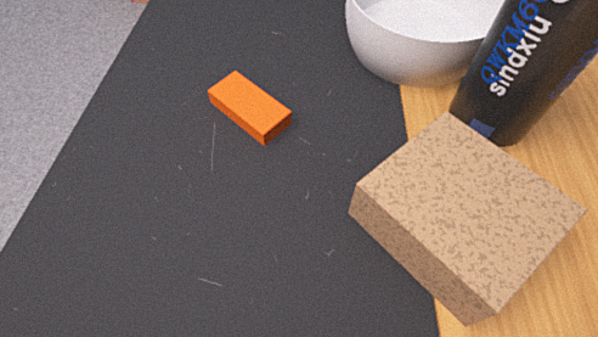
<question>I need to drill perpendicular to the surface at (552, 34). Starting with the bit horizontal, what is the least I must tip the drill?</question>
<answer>0°</answer>
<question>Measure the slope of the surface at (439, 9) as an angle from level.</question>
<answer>2°</answer>
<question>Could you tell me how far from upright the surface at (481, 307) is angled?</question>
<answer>1°</answer>
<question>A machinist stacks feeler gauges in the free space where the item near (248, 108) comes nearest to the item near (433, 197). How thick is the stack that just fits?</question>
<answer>0.08m</answer>
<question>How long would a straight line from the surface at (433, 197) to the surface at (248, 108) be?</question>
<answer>0.14m</answer>
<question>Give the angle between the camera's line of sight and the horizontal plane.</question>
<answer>59°</answer>
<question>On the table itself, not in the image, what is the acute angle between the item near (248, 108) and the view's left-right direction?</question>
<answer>43°</answer>
